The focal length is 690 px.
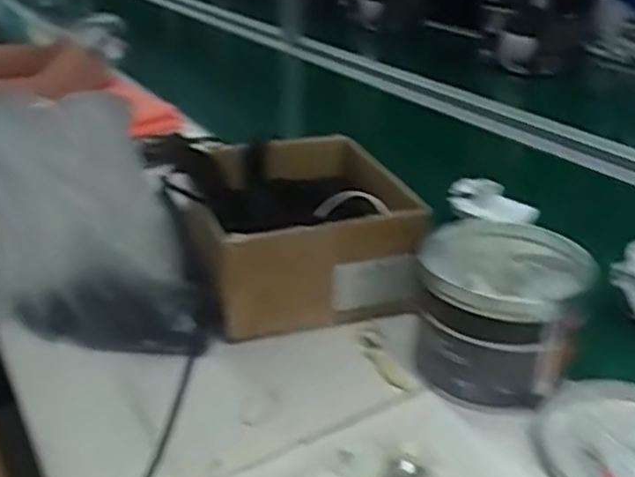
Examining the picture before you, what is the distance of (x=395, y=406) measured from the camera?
1.714ft

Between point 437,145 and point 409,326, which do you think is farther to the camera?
point 437,145

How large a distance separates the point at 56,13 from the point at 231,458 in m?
2.043

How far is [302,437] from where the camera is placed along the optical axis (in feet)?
1.639

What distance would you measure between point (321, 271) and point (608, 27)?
51.10 inches

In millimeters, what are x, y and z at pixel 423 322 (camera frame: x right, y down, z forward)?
(90, 72, 594)

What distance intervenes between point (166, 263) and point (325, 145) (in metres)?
0.206

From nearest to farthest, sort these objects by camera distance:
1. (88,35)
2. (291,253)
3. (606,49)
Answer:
1. (291,253)
2. (88,35)
3. (606,49)

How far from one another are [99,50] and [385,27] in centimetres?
84.4

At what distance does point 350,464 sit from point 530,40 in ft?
3.843

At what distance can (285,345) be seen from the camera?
60.1 cm

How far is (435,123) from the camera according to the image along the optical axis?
62.15 inches

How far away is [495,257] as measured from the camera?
1.943 feet

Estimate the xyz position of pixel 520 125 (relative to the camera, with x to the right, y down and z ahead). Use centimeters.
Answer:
(41.2, -22.9, 141.3)

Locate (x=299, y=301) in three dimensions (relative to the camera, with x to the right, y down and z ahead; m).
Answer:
(-0.016, 0.055, 0.601)

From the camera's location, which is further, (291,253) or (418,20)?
(418,20)

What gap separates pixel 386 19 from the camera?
1.835 m

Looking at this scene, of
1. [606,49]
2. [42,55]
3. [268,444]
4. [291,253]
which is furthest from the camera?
[606,49]

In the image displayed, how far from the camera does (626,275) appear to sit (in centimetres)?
62.2

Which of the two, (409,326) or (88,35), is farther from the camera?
(88,35)

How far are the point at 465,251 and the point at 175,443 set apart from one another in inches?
11.14

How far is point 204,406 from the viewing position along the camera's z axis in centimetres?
52.0

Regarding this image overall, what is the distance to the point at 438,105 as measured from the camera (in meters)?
1.537
